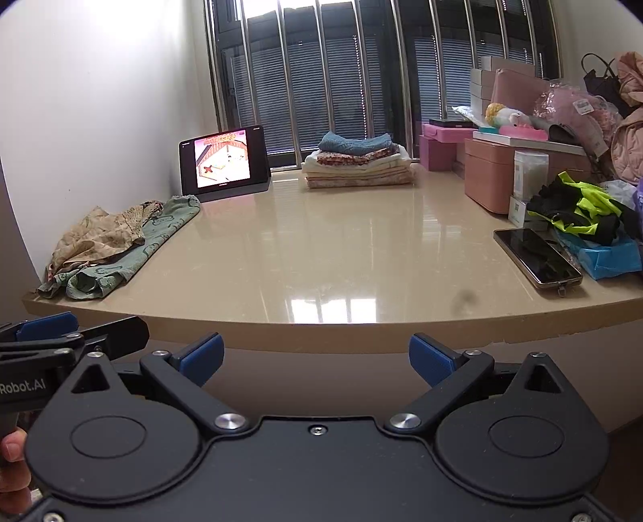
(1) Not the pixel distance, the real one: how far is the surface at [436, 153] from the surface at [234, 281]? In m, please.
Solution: 0.699 m
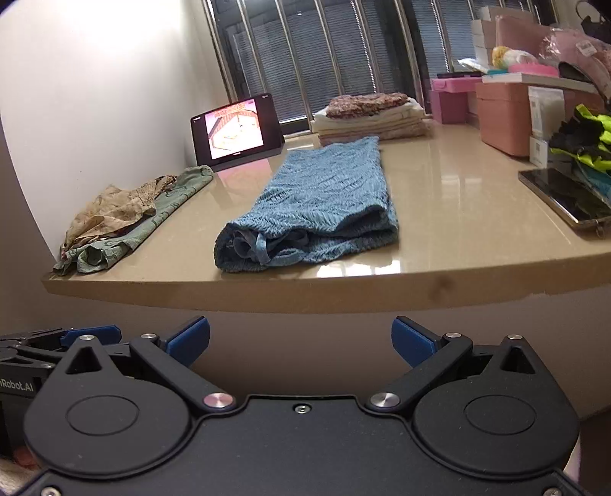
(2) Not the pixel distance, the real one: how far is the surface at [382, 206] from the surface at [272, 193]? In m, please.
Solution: 0.191 m
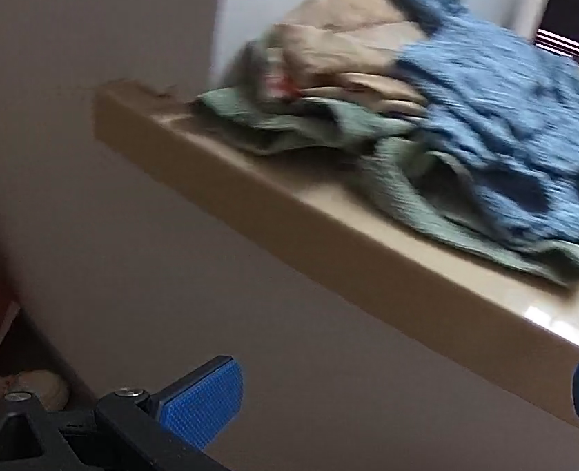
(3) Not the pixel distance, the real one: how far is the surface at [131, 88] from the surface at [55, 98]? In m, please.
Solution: 0.152 m
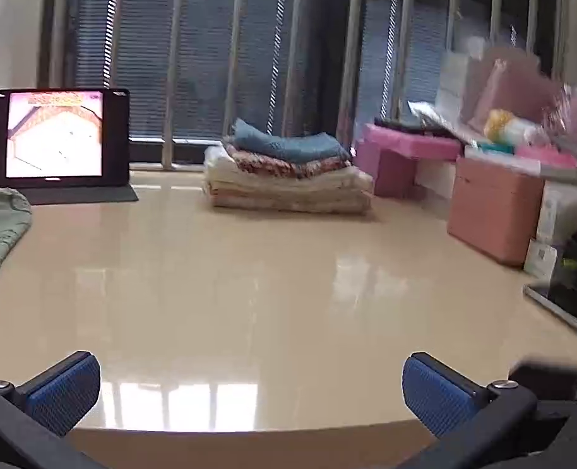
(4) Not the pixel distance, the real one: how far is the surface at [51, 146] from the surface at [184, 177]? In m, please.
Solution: 0.278 m
